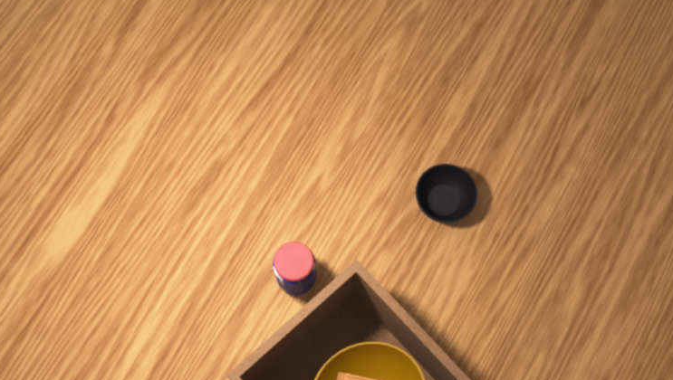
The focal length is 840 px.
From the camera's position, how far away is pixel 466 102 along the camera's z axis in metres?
1.552

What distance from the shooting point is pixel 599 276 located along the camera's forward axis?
1.451 m

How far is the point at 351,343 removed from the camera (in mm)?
1412

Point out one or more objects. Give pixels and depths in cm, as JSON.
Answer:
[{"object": "bowl", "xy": [446, 193], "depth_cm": 149.3}, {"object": "jar", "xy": [294, 268], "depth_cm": 133.5}]

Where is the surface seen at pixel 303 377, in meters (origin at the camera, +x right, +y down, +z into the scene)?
(-0.054, 0.311, 1.394)

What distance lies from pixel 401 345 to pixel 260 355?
0.280 meters

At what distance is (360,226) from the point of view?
147.8 cm

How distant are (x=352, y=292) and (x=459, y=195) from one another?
0.850 feet

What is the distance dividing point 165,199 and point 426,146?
1.558 feet

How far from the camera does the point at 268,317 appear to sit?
1428mm

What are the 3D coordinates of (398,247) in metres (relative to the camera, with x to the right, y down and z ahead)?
(0.109, 0.100, 1.466)

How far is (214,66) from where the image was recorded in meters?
1.573

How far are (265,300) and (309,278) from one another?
124 mm

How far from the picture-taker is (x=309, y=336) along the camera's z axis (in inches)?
55.73

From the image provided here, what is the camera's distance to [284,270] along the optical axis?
52.52 inches
